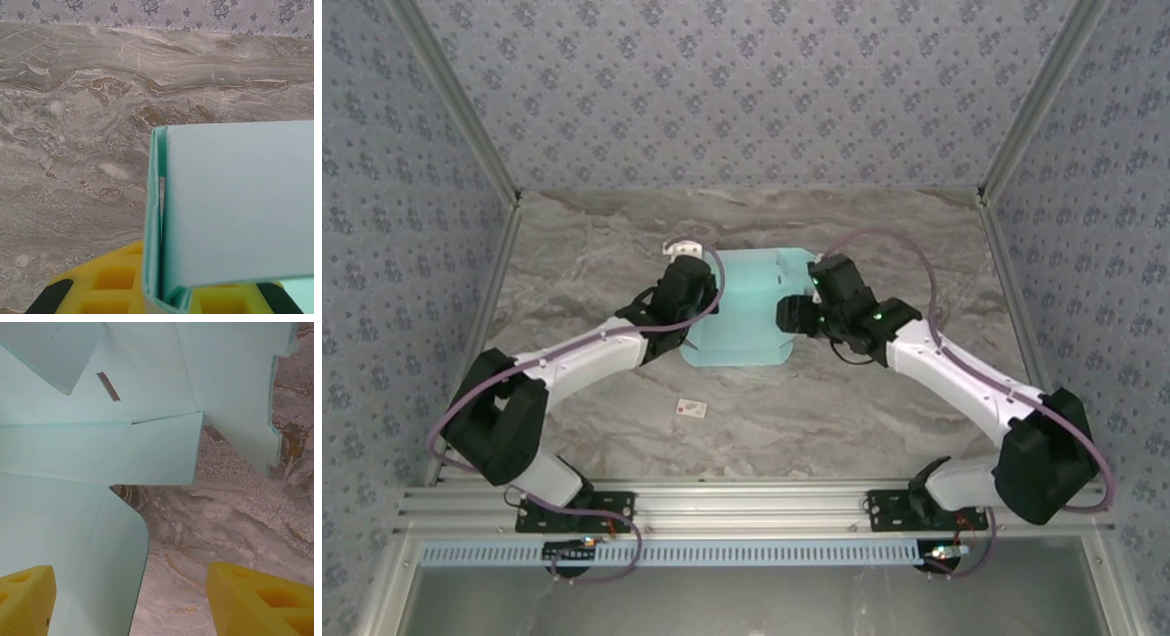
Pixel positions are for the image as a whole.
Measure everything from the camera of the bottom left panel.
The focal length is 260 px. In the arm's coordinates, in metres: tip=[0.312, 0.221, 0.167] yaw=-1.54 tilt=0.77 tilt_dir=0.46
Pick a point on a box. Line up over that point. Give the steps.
Box: at (49, 519)
Where the gripper would land: (140, 572)
Offset right in the image: about -0.057 m
Offset up in the image: about 0.026 m
Image right, in the arm's axes = (cos(yaw), sin(yaw)) = (cos(-1.54), sin(-1.54)) = (0.031, -1.000)
Image up, in the arm's axes = (-sin(yaw), cos(yaw)) = (1.000, 0.031)
Move = offset right * image right + offset up * image up = -0.057 * (0.031, -1.000) + 0.026 * (1.000, 0.031) = (0.024, 0.058) m
New position = tip + move = (0.312, 0.221) + (0.024, 0.058) = (0.336, 0.279) m
Length of the move = sqrt(0.024^2 + 0.058^2) = 0.063 m
Lined up to begin with (within 0.02 m)? 0.063 >= 0.02, so no
